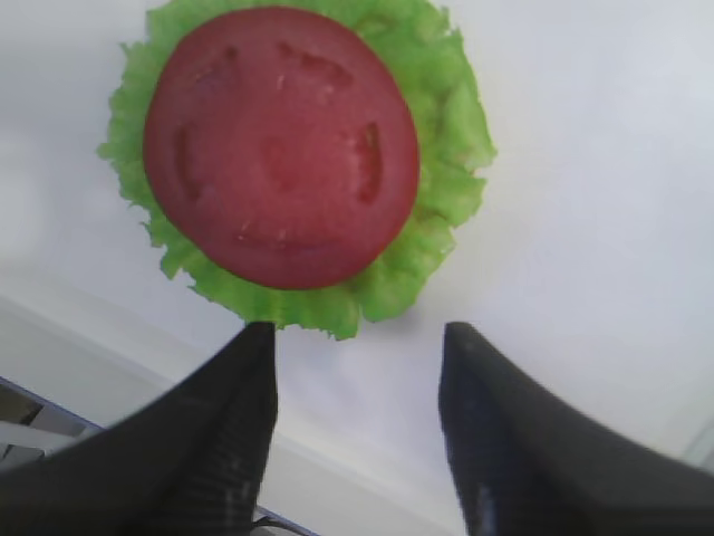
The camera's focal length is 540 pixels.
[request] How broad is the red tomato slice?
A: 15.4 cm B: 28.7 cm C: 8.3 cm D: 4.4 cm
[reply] C
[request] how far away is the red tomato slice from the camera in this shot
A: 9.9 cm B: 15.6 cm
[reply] B
